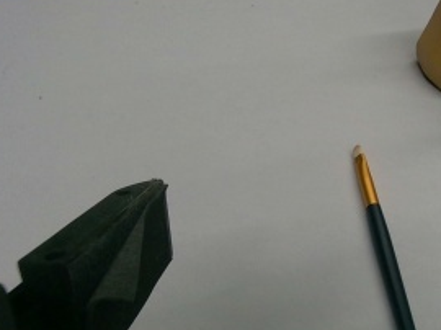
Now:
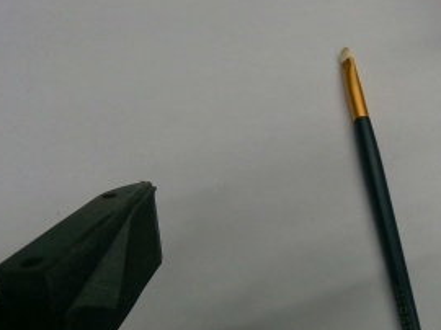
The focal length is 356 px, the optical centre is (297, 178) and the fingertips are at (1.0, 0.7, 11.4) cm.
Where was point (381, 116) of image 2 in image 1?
[389, 205]
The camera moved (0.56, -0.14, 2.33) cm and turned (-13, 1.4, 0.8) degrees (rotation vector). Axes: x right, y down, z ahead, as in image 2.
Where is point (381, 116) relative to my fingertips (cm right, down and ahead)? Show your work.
Match in image 1: (389, 205)
Lens distortion: small
With the camera's turn undone = (389, 205) rotated by (13, -1.4, -0.8) degrees = (380, 123)
Shift in y = 123 - 116 = 7 px, too small to triangulate
Depth ≈ 16.2 cm
Right of the camera = (x - centre x) * depth / focal length = (381 - 297) * 16.2 / 356 = 3.8 cm
Down from the camera = (y - centre y) * depth / focal length = (116 - 178) * 16.2 / 356 = -2.8 cm
From the fingertips = (right, down, depth) - fingertips = (3.8, -2.8, 16.2) - (1.0, 0.7, 11.4) = (2.8, -3.5, 4.8) cm
Between the fingers? no
